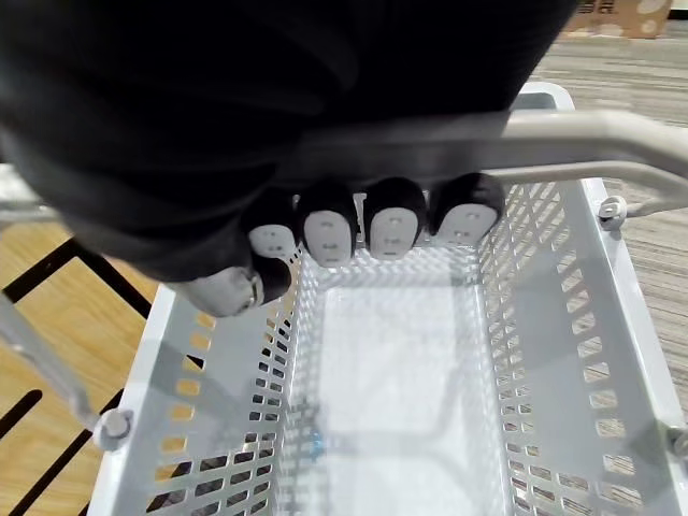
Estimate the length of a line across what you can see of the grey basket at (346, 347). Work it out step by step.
Physical size ≈ 26.0 cm
Edge pixels: (140, 347), (659, 347)
Size in the image = 659 − 140 = 519 px
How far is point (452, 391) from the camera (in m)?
0.343
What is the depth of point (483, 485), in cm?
30.0
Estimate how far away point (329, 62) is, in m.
0.050
